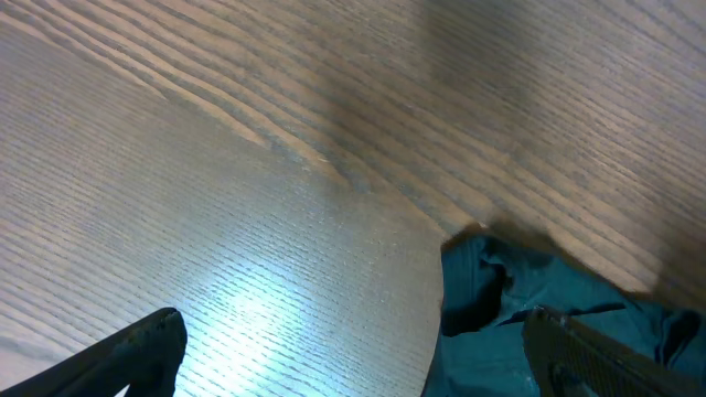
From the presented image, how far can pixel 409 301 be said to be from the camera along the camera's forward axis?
24.6 cm

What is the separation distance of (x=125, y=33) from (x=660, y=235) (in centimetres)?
39.8

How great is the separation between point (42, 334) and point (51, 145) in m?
0.12

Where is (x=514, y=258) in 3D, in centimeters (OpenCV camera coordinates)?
(10.0, 3.8, 22.6)

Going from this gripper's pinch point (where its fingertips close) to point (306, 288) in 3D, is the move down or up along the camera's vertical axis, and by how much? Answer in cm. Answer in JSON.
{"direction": "down", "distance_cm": 2.7}

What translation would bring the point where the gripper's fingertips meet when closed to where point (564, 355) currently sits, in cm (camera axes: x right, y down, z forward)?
(4.7, 0.1, -1.7)

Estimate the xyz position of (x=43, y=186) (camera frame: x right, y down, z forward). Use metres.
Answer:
(-0.206, -0.008, 0.234)

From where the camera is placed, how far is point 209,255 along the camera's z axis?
23.9 centimetres

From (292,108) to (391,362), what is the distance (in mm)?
186

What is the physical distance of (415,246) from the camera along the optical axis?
0.809ft

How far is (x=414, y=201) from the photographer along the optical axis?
24.6 cm

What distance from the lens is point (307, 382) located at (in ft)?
0.80

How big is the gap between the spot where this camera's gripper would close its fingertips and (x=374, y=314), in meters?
0.16

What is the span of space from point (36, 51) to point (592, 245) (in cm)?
40.1

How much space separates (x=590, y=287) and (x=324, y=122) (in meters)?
0.21

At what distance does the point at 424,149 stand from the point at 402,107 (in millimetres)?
32

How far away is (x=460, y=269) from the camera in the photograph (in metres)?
0.24

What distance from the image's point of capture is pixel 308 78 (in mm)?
242

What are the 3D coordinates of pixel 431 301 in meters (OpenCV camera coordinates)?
(0.052, 0.071, 0.247)

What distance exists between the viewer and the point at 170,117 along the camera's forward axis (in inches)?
9.36

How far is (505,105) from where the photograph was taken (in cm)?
24.9

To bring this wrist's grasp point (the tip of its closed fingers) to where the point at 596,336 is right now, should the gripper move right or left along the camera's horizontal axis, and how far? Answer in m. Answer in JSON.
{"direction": "right", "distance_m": 0.050}
